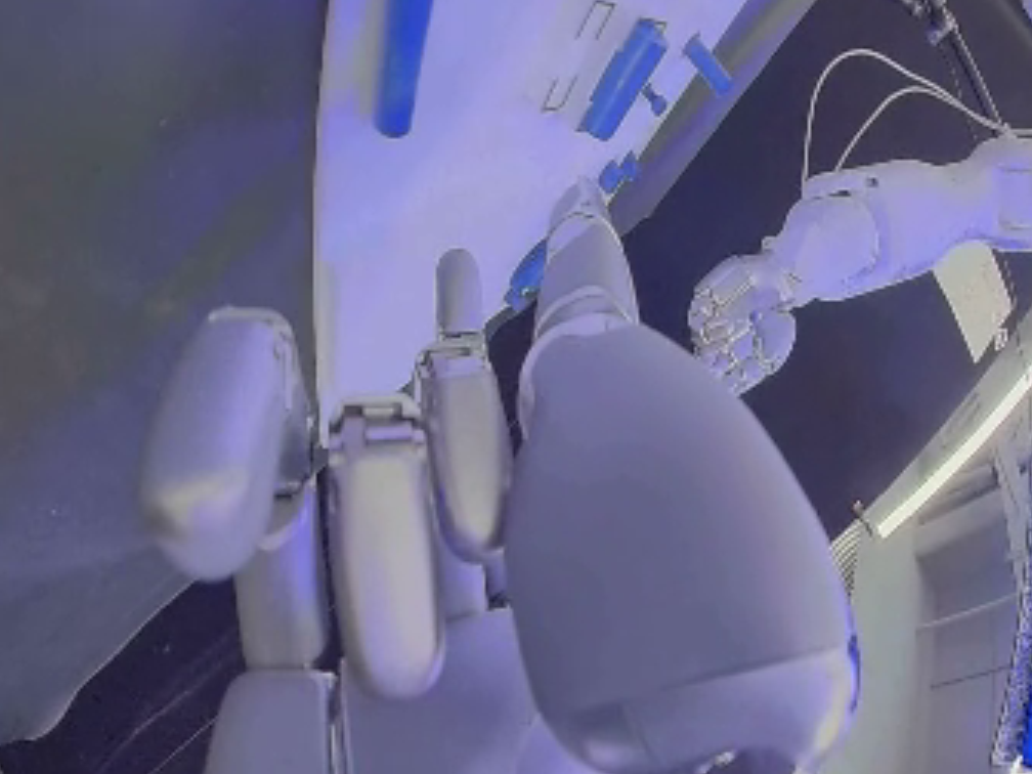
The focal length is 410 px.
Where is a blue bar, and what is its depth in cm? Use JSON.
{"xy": [643, 50], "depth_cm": 19.0}
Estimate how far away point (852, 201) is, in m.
0.353
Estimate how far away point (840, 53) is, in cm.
57.1
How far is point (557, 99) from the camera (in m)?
0.200
